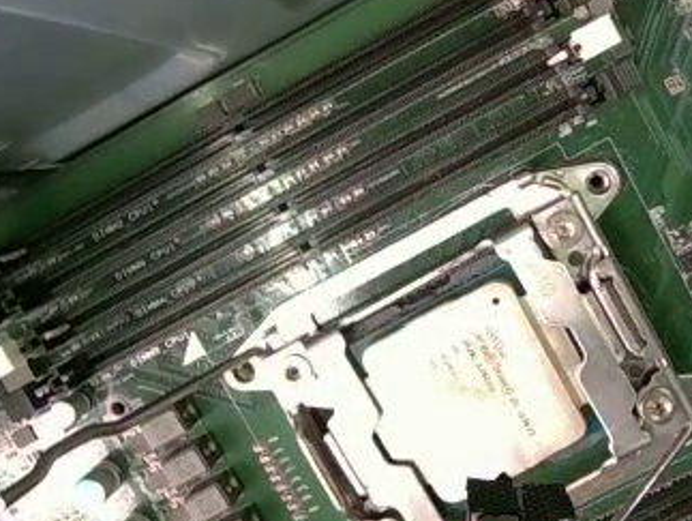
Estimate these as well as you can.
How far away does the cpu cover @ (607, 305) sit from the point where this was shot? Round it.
0.18 m.
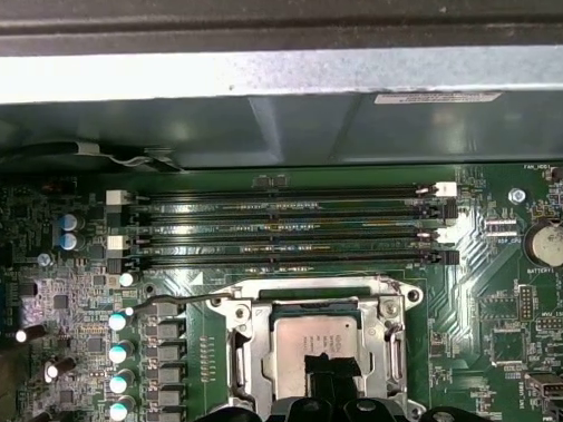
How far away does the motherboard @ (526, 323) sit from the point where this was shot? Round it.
0.21 m.
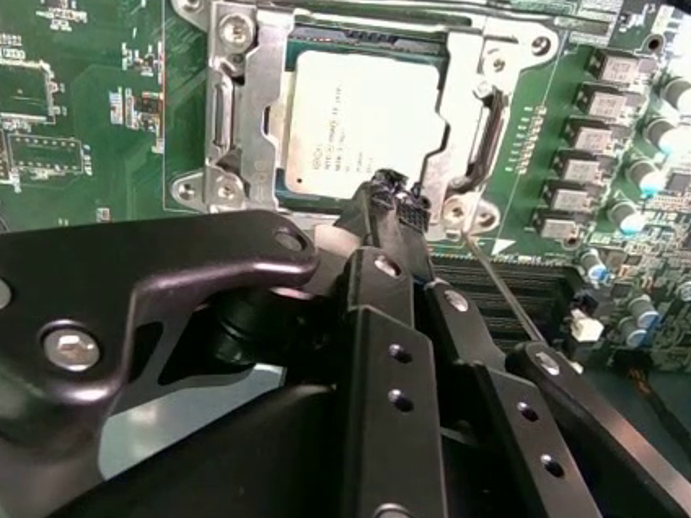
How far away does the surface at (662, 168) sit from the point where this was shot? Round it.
0.20 m.
